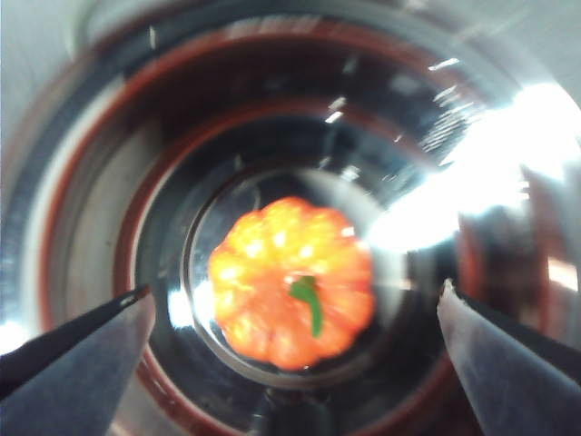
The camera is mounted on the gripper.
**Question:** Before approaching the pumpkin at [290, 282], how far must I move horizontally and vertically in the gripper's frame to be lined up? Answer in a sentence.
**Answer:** The in-plane displacement from the gripper axis to the pumpkin at [290, 282] amounts to 0.3 cm left and 2.6 cm down.

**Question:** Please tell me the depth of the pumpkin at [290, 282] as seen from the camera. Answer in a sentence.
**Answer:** The depth at the pumpkin at [290, 282] is 19.3 cm.

